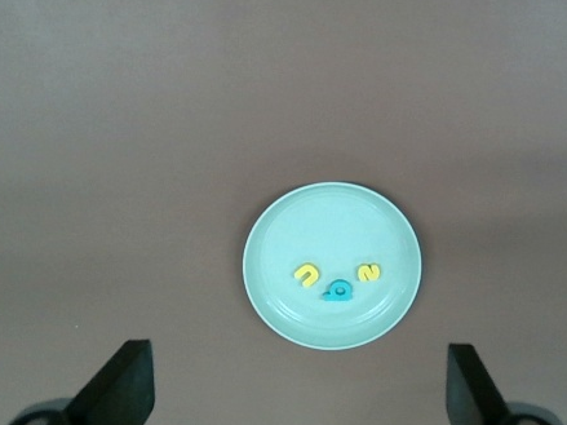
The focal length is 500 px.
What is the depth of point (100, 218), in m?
0.565
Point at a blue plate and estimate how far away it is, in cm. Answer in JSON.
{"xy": [339, 229], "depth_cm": 56.9}
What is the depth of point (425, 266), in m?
0.584
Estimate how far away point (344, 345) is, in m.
0.579
